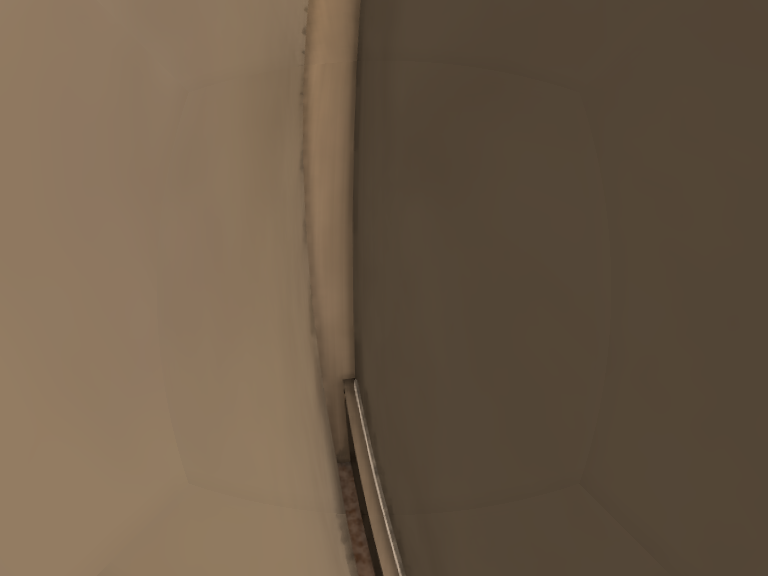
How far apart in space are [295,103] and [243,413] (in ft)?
1.49

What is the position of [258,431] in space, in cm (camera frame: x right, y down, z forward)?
(-5.4, 6.2, 10.6)

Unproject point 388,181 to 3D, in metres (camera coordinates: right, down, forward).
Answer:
(0.006, -0.143, 0.372)

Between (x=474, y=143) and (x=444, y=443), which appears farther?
(x=444, y=443)

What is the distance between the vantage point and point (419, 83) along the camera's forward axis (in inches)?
8.89

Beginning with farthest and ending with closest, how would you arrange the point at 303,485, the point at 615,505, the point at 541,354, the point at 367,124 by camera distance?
1. the point at 367,124
2. the point at 303,485
3. the point at 541,354
4. the point at 615,505

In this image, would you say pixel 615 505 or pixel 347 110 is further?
pixel 347 110

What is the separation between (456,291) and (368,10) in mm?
605

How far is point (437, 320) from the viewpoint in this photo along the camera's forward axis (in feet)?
0.81

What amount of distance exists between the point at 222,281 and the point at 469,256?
0.484 ft

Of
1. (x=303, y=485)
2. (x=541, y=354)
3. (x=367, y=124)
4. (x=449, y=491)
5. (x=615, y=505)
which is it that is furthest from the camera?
(x=367, y=124)

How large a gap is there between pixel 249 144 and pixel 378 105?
13.58 inches

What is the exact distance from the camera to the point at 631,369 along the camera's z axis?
2.77 inches

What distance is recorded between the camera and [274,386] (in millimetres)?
158

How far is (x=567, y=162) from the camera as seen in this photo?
0.303 ft

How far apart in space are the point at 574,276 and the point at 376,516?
2.781 ft

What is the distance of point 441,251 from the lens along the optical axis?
227 mm

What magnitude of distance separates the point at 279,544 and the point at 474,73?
10.75 inches

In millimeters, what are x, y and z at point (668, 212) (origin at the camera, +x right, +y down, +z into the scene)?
(84, -22, 54)

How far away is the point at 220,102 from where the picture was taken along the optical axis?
0.07 meters

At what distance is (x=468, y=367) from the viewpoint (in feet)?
0.64

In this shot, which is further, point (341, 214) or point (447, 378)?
point (341, 214)

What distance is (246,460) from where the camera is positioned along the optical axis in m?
0.08
